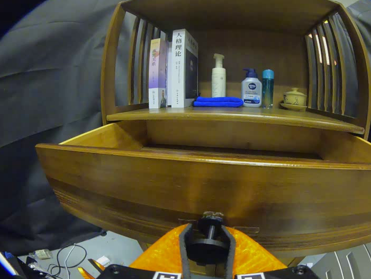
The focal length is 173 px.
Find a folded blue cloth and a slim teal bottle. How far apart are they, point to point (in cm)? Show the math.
Folded blue cloth: pixel (217, 101), depth ~ 44.6 cm
Slim teal bottle: pixel (268, 87), depth ~ 46.6 cm
Difference in the image plane ~ 17.1 cm
Depth difference = 46.6 - 44.6 = 2.0 cm
Total distance = sqrt(difference in the image plane**2 + depth difference**2) = sqrt(17.1**2 + 2.0**2) = 17.2 cm
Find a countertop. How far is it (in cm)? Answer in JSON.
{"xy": [233, 115], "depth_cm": 28.2}
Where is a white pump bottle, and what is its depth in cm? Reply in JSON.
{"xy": [218, 75], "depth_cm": 46.7}
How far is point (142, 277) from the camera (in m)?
0.061
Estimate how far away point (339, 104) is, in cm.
31.9
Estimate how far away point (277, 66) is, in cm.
51.3
